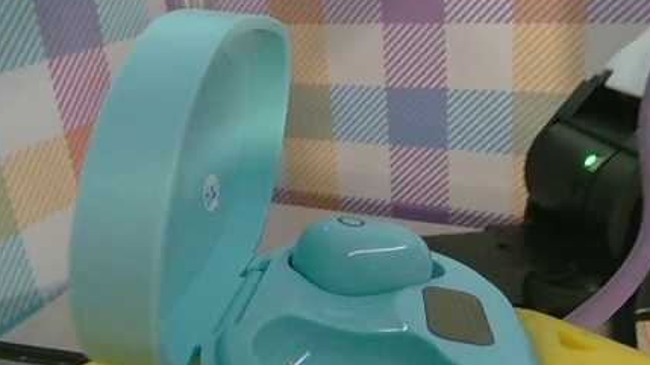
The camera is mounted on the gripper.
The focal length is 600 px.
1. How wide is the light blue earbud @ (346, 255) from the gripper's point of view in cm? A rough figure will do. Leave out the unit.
1
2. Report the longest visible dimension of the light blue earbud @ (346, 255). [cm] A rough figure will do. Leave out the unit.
2
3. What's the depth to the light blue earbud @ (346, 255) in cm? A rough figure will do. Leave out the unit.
8
